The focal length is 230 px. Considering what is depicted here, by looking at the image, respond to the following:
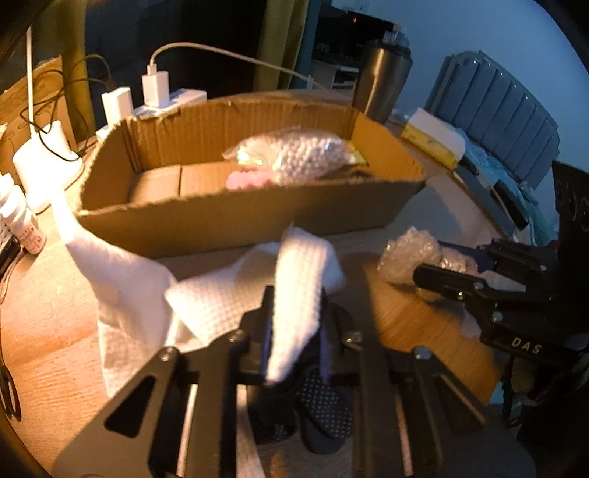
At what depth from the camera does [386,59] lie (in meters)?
0.254

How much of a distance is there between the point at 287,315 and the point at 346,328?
27mm

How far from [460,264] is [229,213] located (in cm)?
16.0

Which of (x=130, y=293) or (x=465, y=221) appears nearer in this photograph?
(x=130, y=293)

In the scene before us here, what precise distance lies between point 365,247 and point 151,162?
0.229 metres

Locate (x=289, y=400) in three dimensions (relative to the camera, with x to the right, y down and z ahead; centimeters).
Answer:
(-0.2, 8.3, 9.3)

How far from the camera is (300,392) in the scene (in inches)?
4.10

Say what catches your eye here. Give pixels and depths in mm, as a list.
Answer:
- cardboard box [236,224]: 138 mm
- white waffle-textured cloth [298,283]: 112 mm

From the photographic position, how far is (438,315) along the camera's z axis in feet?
0.529

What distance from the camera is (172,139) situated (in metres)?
0.184

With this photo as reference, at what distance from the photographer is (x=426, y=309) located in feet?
0.535

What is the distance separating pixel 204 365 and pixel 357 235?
0.552ft

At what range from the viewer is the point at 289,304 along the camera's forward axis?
0.101 meters

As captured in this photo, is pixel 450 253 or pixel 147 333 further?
pixel 450 253

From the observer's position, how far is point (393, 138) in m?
0.189

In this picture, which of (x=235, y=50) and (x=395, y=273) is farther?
(x=235, y=50)

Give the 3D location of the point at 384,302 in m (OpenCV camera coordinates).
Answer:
(0.072, 0.051, 0.162)

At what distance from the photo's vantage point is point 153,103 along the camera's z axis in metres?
0.256
